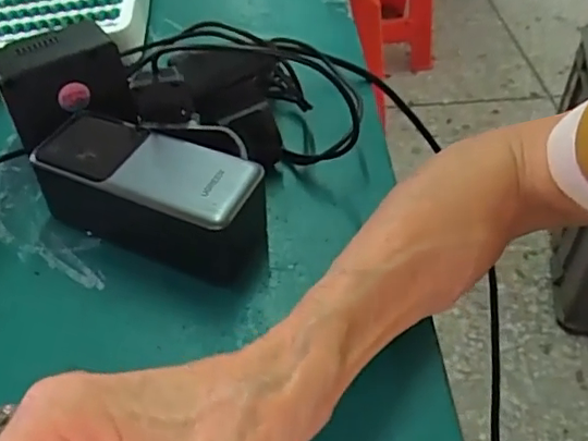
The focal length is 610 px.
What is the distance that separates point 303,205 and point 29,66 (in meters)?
0.18

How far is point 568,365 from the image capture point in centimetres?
118.0

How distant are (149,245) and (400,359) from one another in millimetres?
150

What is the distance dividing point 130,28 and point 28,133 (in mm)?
123

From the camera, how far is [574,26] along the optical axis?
1.97m

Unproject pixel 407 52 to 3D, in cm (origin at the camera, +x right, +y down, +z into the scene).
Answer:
(34.2, -51.5, 190.0)

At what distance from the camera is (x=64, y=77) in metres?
0.37

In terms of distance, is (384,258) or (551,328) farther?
(551,328)

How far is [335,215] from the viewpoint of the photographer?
38.3 cm

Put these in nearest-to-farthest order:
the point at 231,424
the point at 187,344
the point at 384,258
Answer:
the point at 231,424
the point at 384,258
the point at 187,344

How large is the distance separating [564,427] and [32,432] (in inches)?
43.32

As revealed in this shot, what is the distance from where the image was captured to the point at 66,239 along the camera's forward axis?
1.178ft

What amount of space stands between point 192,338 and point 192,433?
140 mm

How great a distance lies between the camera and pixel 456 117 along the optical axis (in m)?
1.75

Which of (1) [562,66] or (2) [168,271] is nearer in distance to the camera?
(2) [168,271]

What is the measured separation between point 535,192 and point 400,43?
1.63 metres

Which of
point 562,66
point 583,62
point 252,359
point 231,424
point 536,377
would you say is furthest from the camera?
point 562,66

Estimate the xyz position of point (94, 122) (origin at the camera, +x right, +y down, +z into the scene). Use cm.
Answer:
(-12.0, -5.9, 35.6)

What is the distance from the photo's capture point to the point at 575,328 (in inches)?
47.20

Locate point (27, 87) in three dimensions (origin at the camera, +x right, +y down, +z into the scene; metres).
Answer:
(-0.160, -0.080, 0.352)

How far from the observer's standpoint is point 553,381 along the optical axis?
1.16 metres

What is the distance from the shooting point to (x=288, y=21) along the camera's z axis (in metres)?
0.54
